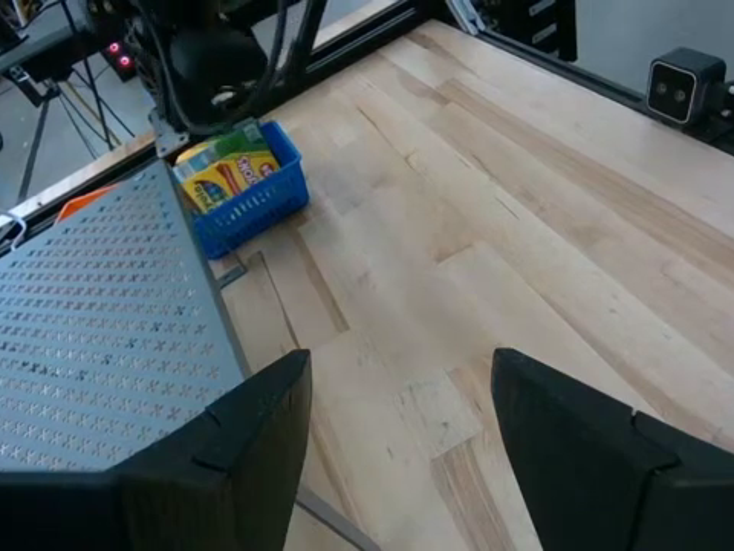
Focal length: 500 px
depth to the point at column 34, row 133	153 inches
depth to the point at column 529, row 215	16 inches
depth to the point at column 115, row 233	14 inches
depth to the point at column 528, row 211	16 inches
depth to the point at column 389, row 283	16 inches
depth to the point at column 696, row 273	13 inches
the point at column 306, row 149 observed depth	24 inches
the point at column 115, row 233–the point at column 389, row 283 distance	8 inches
